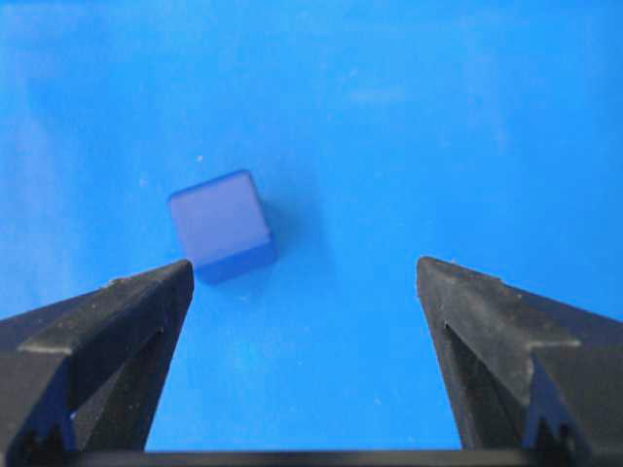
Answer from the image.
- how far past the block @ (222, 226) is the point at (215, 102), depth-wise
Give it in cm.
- Around 6.5 cm
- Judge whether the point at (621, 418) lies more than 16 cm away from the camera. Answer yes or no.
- No
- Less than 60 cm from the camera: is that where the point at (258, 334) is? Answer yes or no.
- Yes
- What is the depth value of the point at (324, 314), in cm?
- Around 31.8 cm
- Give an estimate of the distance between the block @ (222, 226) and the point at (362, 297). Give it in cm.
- Around 8.5 cm
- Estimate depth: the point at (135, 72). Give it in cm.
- Around 34.6 cm
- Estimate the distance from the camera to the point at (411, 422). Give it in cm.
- Around 30.7 cm
